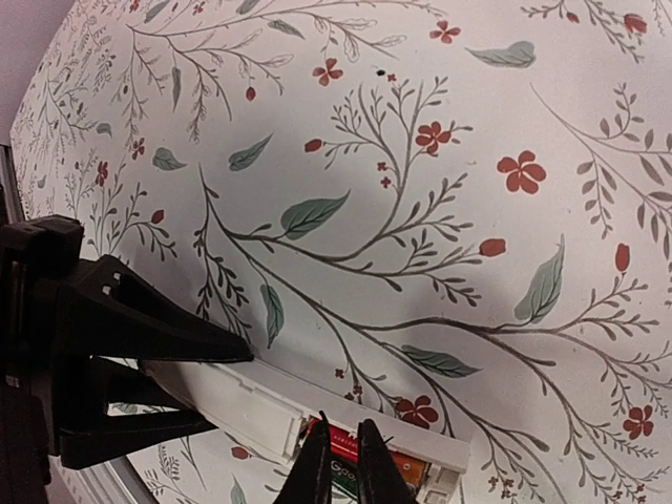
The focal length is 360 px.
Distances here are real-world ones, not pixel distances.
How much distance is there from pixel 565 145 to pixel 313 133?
0.101 m

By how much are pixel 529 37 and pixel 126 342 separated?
0.193 m

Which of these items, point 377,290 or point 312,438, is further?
point 377,290

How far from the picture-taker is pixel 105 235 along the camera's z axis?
0.205 metres

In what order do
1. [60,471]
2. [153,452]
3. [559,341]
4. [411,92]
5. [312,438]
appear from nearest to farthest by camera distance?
[312,438] < [559,341] < [411,92] < [153,452] < [60,471]

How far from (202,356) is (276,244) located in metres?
0.056

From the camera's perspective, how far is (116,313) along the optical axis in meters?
0.104

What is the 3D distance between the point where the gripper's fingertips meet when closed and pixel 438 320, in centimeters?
5.3

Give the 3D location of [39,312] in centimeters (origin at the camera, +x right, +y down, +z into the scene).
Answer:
(-9.7, 2.0, 8.7)

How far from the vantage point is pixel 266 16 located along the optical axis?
0.166 meters

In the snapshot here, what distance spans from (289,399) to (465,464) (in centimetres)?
6.6

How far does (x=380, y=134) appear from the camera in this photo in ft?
0.446

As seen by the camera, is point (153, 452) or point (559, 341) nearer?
point (559, 341)

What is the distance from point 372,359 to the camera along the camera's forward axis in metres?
0.131

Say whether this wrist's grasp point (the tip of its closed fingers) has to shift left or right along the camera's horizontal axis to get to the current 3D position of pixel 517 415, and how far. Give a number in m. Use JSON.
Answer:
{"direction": "right", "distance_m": 0.063}

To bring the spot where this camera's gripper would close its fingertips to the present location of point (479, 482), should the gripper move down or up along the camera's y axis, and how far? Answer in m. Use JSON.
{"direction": "down", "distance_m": 0.037}

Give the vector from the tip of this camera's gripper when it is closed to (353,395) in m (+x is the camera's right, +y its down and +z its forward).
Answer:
(0.005, 0.005, 0.039)

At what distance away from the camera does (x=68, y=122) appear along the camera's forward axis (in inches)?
9.97

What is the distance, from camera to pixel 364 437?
0.081 meters

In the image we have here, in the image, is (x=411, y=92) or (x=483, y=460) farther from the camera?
(x=411, y=92)

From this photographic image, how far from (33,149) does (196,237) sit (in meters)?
0.319

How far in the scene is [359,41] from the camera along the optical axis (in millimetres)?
142

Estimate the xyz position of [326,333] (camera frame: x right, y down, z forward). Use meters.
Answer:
(-0.005, 0.033, 0.139)

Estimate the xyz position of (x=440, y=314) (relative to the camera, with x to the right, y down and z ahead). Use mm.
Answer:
(36, 23, 122)

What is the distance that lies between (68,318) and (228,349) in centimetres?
6.3

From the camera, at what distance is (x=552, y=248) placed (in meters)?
0.108

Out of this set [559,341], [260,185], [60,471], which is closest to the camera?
[559,341]
